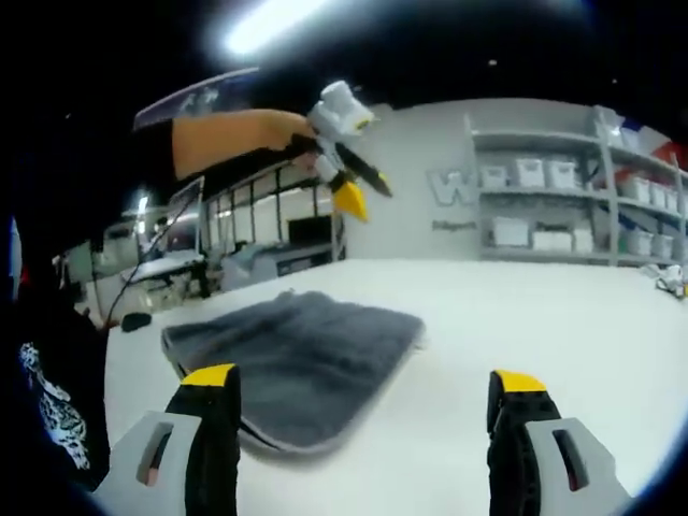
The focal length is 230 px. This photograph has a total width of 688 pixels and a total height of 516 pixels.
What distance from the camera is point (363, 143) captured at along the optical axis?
2.678m

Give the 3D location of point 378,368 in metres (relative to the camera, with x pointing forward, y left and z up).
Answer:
(0.243, -0.022, -0.114)

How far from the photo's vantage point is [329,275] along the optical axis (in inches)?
32.97

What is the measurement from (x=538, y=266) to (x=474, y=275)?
372 mm

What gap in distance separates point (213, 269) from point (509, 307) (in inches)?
151.87

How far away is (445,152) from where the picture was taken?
2375 mm

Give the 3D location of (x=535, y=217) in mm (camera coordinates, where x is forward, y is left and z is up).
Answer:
(1974, -2010, 584)

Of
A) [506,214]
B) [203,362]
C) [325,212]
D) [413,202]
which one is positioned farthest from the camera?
[325,212]

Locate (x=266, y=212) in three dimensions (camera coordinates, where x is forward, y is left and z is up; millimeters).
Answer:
(4606, 2049, 1246)

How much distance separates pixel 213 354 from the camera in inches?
9.70

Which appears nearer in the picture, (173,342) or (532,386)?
(532,386)

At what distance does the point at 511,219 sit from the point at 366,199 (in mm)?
1750

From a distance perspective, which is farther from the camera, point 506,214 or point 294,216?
point 294,216

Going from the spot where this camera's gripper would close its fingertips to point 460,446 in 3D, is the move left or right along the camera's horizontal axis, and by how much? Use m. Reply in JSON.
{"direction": "right", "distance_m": 0.066}

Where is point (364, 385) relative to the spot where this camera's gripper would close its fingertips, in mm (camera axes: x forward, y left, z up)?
(85, 6, -64)

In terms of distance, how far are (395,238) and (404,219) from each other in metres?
0.261

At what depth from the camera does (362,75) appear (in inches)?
75.70

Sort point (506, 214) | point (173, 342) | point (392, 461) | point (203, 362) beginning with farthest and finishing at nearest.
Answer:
point (506, 214) → point (173, 342) → point (203, 362) → point (392, 461)

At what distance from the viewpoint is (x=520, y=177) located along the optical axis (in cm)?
149.8

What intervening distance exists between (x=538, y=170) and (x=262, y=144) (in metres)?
2.152

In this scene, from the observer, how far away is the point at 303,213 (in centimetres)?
411.7

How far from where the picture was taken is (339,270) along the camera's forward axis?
3.115 ft

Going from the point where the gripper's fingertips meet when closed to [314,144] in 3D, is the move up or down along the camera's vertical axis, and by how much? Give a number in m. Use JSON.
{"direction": "up", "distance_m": 0.214}

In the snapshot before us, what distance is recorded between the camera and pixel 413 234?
8.993ft

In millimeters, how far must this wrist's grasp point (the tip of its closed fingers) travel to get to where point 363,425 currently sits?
87

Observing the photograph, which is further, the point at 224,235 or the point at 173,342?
the point at 224,235

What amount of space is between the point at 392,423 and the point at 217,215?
672.9 cm
